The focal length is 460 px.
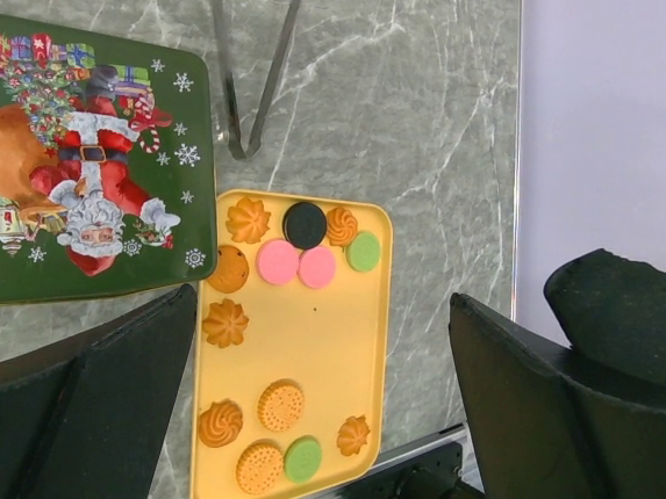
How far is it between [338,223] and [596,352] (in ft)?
1.29

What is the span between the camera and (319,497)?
49.8 centimetres

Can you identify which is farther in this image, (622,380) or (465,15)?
(465,15)

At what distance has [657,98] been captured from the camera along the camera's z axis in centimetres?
58.4

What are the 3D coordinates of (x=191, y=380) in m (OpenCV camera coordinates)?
(-0.126, 0.116, 0.405)

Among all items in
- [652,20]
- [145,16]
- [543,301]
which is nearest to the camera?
[145,16]

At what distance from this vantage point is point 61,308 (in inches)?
13.57

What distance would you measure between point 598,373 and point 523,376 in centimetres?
1.3

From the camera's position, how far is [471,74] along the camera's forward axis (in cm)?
60.9

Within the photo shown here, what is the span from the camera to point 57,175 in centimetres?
28.3

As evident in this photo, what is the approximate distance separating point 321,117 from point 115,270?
0.26 metres

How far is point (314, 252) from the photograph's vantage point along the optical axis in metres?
0.46

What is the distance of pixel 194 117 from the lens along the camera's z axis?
33.4 centimetres

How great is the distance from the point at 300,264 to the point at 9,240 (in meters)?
0.25

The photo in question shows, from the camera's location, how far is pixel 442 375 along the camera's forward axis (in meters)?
0.60

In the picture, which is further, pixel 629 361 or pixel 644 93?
pixel 644 93

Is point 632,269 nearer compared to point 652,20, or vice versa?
point 632,269

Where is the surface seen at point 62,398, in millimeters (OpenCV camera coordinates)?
(-47, 26, 80)

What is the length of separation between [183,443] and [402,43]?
48.7 centimetres

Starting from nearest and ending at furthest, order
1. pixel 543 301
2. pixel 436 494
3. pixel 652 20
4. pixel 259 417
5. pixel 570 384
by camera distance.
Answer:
pixel 570 384
pixel 259 417
pixel 436 494
pixel 652 20
pixel 543 301

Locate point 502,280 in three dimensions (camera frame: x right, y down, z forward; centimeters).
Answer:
(25.3, 4.6, 67.3)

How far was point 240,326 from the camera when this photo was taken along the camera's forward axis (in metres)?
0.42

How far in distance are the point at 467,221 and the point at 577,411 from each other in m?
0.57
